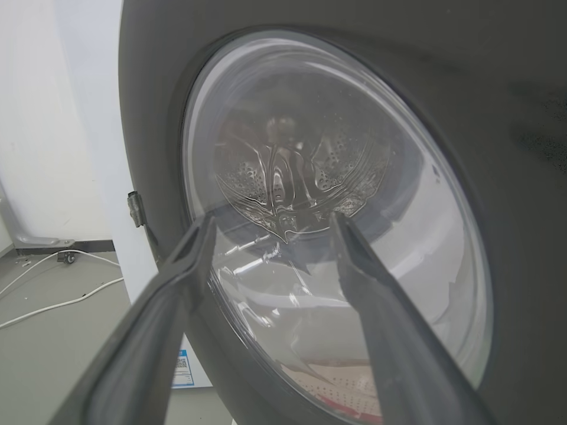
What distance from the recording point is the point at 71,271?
1011mm

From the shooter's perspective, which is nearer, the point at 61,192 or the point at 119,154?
the point at 119,154

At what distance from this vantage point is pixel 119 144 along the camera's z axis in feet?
1.226

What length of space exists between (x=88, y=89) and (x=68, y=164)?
78.9 cm

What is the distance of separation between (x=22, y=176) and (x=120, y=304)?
0.590 metres

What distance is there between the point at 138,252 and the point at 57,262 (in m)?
0.884

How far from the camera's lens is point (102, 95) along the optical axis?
0.349 m

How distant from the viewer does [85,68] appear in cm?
33.5

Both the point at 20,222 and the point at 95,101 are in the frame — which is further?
the point at 20,222

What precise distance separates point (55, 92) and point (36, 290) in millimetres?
644

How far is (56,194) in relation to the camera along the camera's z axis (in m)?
1.004

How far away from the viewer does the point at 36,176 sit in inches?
38.23

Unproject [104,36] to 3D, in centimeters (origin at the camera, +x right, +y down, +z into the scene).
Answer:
(-21.1, -20.6, 32.4)

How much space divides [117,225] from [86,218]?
78.7cm

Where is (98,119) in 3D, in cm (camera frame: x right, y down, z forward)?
(-23.8, -11.9, 36.1)

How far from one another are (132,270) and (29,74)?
829mm

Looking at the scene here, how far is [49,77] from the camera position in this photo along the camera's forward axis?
2.755 feet

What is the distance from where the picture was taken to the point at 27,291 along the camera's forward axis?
92.2cm

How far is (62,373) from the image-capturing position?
2.166 ft

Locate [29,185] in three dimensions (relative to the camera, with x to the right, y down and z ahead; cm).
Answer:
(-90.0, -9.7, 98.4)
